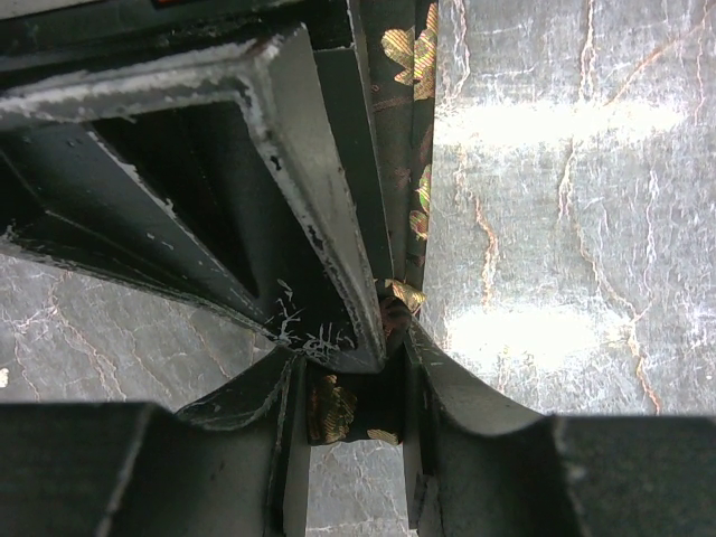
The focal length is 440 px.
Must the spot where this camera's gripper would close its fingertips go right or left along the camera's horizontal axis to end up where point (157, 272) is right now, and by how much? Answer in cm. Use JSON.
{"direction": "left", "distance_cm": 3.8}

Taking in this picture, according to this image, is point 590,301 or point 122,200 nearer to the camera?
point 122,200

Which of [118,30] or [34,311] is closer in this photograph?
[118,30]

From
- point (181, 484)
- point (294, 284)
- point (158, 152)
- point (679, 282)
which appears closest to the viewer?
point (181, 484)

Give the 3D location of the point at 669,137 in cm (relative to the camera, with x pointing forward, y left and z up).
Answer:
(14.2, -9.9, 4.3)

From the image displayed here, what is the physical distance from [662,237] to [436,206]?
0.253 ft

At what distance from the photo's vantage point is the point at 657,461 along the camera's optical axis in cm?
3.2

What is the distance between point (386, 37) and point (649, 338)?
13.3cm

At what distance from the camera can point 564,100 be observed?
0.14 m

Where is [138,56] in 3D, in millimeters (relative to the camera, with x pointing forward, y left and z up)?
(52, 27, 26)

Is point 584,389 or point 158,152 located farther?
point 584,389

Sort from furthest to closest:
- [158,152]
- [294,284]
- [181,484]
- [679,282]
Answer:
[679,282], [294,284], [158,152], [181,484]

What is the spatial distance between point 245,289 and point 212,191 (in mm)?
22

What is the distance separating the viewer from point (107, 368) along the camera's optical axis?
16.7 cm

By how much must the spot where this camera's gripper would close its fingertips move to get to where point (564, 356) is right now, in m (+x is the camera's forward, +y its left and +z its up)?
(0.006, -0.073, -0.012)

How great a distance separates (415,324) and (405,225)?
0.103 feet

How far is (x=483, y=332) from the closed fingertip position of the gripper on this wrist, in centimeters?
4.5

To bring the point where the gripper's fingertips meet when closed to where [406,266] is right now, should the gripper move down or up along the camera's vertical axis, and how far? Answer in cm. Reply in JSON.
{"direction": "up", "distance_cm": 2.0}

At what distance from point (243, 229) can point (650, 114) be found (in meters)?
0.14

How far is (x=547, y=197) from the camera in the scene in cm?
14.7

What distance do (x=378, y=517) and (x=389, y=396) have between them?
2.96 inches

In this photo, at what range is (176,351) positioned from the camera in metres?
0.16

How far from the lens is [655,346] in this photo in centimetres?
15.3

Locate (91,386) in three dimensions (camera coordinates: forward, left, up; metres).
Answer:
(0.169, 0.106, -0.045)

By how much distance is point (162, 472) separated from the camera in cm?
3.7

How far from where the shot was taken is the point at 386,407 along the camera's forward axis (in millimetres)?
126

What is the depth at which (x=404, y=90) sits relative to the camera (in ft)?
0.41
